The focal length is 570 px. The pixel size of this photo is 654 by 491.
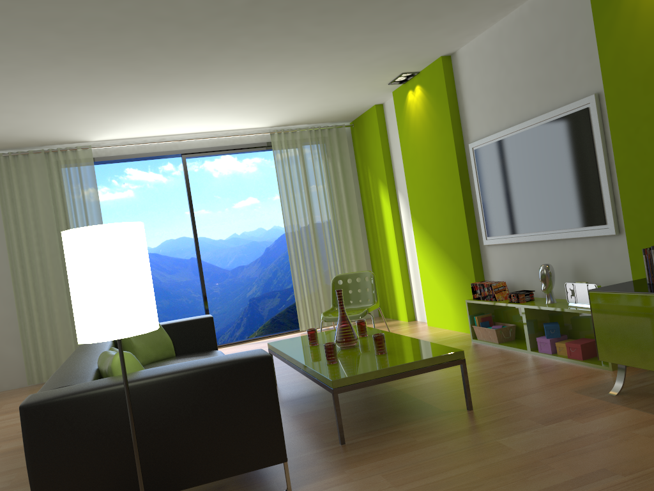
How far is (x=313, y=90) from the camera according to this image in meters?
5.77

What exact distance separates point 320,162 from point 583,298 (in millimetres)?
4224

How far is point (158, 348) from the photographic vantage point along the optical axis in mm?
4330

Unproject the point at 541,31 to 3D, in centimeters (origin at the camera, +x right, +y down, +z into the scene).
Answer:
(157, -156, 414)

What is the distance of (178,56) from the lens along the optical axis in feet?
14.1

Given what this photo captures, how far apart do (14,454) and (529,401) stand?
130 inches

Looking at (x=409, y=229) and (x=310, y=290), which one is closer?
(x=409, y=229)

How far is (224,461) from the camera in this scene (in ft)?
7.87

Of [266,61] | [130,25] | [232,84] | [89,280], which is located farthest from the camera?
[232,84]

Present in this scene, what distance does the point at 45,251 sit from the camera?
630 cm

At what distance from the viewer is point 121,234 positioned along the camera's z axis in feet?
6.44

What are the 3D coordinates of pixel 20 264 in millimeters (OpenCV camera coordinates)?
(-3378, 215, 6247)

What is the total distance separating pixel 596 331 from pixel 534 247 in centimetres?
144

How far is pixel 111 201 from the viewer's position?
1241 cm

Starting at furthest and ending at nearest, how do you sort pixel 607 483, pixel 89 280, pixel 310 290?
1. pixel 310 290
2. pixel 607 483
3. pixel 89 280

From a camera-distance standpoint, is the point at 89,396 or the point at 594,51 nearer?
the point at 89,396

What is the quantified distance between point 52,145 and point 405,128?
13.0 feet

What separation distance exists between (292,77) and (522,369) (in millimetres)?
3212

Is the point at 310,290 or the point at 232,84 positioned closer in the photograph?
the point at 232,84

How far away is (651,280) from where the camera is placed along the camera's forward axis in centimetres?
311

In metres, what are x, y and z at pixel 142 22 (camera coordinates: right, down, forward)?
(-1.18, -1.42, 3.61)

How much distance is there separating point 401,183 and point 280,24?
3055 millimetres

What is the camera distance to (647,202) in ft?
11.0
